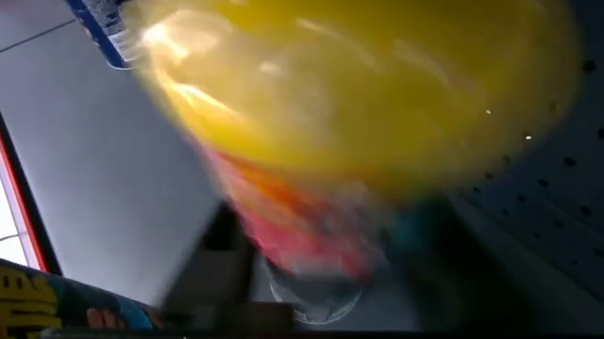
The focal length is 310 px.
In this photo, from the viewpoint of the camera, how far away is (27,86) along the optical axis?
36.5cm

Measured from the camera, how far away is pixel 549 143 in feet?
0.578

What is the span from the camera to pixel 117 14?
0.314 meters

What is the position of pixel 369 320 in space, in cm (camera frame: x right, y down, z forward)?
(4.7, 10.1, 20.8)

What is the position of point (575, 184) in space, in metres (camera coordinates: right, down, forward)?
(0.161, 0.007, 0.179)

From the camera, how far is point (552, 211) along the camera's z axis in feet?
0.655

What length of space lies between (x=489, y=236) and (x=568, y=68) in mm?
132

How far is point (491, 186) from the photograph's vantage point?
0.227m

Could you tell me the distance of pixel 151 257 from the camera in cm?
24.2

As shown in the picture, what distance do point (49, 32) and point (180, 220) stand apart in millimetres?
381

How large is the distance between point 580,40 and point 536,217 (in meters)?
0.122

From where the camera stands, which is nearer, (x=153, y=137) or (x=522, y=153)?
(x=522, y=153)

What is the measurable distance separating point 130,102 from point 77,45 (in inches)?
6.05

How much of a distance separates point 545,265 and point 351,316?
0.478ft

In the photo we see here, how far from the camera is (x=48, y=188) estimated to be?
0.283 meters

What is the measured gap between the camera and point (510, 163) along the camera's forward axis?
0.204 m

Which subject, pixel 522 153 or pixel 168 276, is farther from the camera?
pixel 168 276

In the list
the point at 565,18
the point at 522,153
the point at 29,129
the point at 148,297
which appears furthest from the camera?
the point at 29,129

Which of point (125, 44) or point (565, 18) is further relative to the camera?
point (125, 44)

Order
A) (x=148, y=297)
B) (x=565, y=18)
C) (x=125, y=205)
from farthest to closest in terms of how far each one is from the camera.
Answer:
(x=125, y=205), (x=148, y=297), (x=565, y=18)

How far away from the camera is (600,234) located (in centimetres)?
18.4

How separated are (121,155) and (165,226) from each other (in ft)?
0.320

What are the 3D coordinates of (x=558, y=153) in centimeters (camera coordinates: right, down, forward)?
(14.8, -1.1, 17.6)
